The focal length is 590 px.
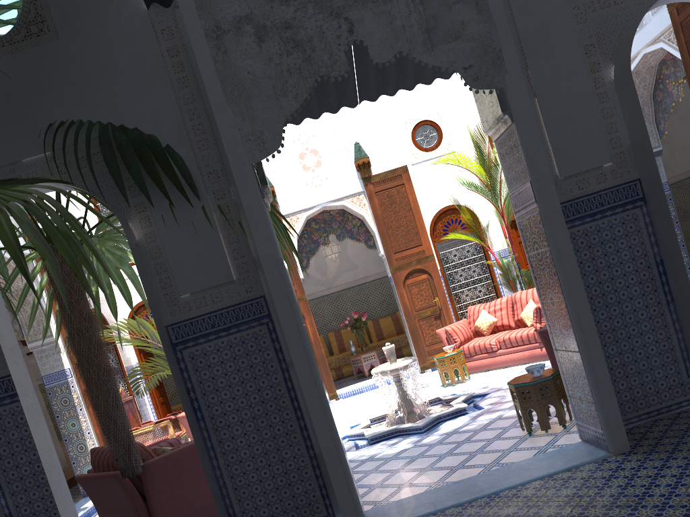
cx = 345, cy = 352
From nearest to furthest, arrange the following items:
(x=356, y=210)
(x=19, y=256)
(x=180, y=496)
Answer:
(x=19, y=256) → (x=180, y=496) → (x=356, y=210)

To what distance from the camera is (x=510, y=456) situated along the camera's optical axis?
10.4 ft

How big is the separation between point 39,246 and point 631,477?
7.83ft

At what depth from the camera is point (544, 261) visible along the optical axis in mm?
2553

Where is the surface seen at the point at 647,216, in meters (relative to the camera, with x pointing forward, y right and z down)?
(2.75, 1.41, -0.63)

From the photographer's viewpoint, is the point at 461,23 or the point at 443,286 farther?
the point at 443,286

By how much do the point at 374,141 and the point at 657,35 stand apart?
3.29m

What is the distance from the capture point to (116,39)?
2608 millimetres

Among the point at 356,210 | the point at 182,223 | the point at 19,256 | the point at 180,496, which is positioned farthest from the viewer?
the point at 356,210

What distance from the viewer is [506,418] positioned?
401 centimetres

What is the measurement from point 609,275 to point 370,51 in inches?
57.8

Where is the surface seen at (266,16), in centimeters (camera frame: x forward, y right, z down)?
(236, -31, -134)

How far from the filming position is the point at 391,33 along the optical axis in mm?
2379

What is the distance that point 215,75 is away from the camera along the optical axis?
2.36 meters

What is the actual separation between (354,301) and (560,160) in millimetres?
6972

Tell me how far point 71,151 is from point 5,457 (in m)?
1.41

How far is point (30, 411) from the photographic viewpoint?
8.47ft

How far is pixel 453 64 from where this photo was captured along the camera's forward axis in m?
2.40

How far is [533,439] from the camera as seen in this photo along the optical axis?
3.35 meters

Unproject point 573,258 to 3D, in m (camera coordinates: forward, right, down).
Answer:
(2.46, 0.95, -0.39)

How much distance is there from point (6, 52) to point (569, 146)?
2550mm

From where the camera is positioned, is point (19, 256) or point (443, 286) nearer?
point (19, 256)

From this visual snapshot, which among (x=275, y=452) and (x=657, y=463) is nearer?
(x=657, y=463)
